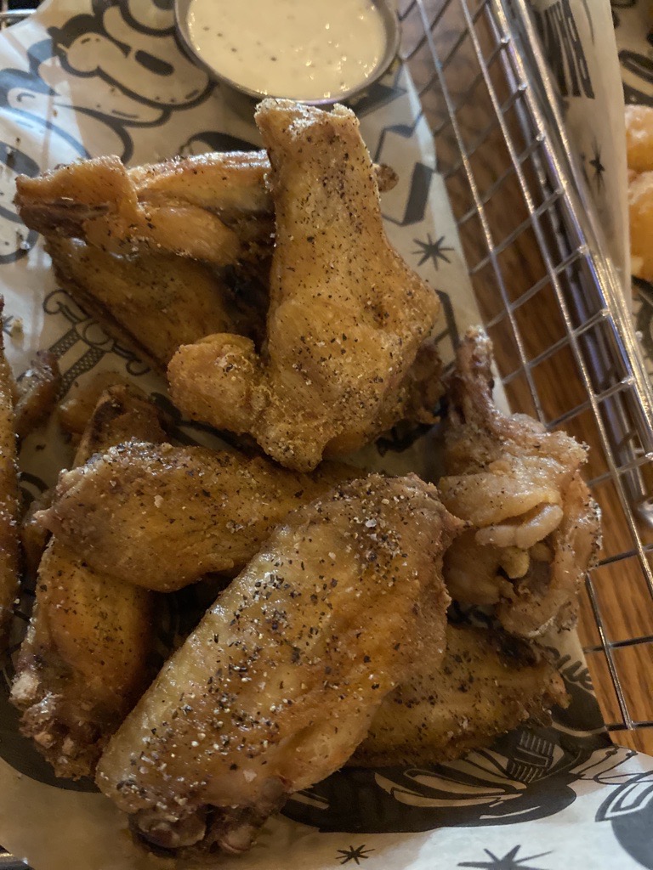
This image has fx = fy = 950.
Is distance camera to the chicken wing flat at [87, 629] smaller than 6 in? no
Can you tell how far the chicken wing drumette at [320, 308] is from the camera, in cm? around 22.7 cm
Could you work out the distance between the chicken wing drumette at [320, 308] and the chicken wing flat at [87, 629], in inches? around 3.6 in
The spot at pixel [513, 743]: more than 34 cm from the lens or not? no
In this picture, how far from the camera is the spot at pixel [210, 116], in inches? around 11.7 in
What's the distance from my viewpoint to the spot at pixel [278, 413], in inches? around 9.0 in
